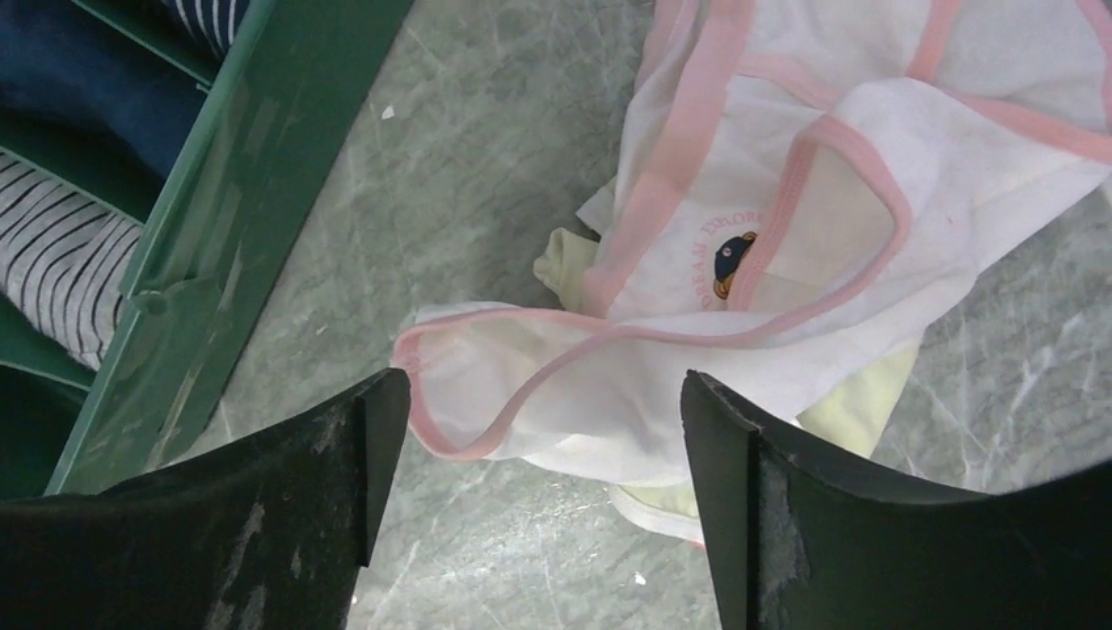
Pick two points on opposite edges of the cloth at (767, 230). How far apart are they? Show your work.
True span ≈ 12.6 cm
Opposite edges: (638, 78), (877, 358)
Span in the image = sqrt((877 - 638)^2 + (358 - 78)^2) = 368 px
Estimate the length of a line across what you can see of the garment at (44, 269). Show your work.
True span ≈ 4.5 cm
Opposite edges: (23, 313), (81, 196)
Span in the image = sqrt((81 - 23)^2 + (313 - 196)^2) = 131 px
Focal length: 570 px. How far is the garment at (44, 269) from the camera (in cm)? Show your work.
Depth = focal length * true span / span in the image = 570 * 4.5 / 131 = 19.6 cm
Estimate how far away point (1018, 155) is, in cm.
19.6
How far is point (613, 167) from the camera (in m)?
0.218
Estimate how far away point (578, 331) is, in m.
0.170
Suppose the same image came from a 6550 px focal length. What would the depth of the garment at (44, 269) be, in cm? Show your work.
Depth = focal length * true span / span in the image = 6550 * 4.5 / 131 = 225.0 cm
